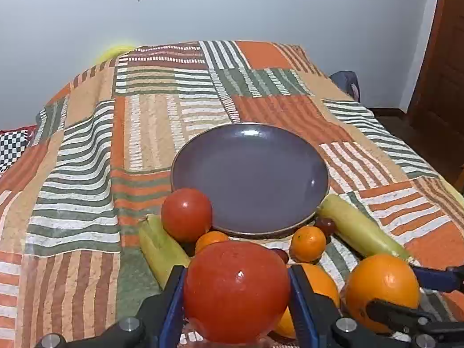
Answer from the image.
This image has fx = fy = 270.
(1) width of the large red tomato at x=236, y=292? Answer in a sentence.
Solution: The large red tomato at x=236, y=292 is approximately 4.0 cm in width.
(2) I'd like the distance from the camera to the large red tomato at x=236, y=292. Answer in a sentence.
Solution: Relative to the camera, the large red tomato at x=236, y=292 sits at a depth of 9.1 cm.
